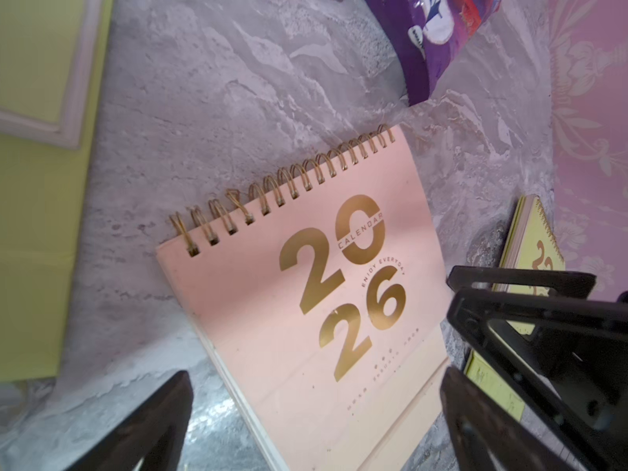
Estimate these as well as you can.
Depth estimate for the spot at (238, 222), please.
11.6 cm
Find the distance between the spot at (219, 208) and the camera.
12.2 cm
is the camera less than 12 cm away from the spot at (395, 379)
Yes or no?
no
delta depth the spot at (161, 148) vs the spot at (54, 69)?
2.8 cm
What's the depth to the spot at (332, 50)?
15.2 cm
